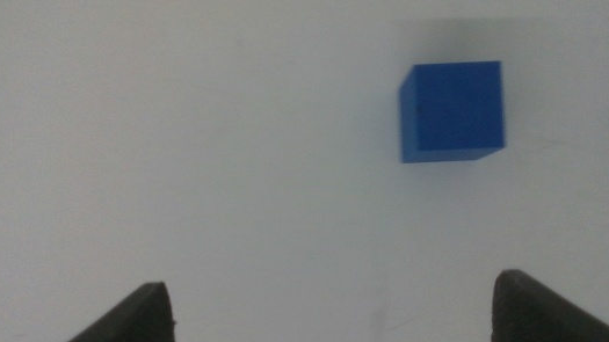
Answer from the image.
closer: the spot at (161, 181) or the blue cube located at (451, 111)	The blue cube located at (451, 111)
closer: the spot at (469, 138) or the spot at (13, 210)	The spot at (469, 138)
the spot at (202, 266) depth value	33.5 cm
